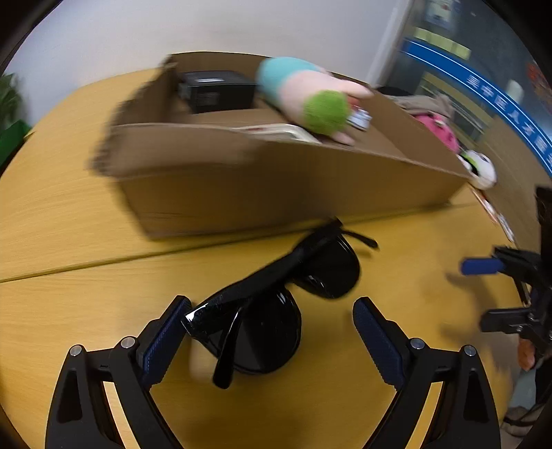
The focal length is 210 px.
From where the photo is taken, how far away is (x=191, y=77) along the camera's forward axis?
0.225m

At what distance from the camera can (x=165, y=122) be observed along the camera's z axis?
215 millimetres

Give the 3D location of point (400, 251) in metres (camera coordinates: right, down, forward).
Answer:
(0.125, 0.013, 0.181)

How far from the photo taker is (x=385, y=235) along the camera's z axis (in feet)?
0.621

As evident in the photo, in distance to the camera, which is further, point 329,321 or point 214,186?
point 329,321

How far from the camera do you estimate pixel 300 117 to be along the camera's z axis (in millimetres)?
241

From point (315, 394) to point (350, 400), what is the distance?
0.081 feet

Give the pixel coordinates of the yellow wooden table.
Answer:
(69, 304)

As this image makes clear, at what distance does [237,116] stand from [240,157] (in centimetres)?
22.2

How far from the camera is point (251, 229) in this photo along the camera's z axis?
15.2cm

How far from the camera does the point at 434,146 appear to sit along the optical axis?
27.8cm

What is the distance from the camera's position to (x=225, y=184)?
0.095m

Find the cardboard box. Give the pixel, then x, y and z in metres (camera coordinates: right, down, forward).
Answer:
(276, 186), at (0.002, -0.026, 0.107)

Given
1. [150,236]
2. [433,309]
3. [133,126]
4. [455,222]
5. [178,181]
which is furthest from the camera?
[455,222]

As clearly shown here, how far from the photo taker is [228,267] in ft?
0.444

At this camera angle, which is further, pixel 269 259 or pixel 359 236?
pixel 359 236

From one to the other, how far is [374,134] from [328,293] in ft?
1.206

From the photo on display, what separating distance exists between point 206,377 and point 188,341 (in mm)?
23

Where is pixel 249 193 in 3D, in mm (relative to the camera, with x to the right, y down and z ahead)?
(-12, -23, 107)
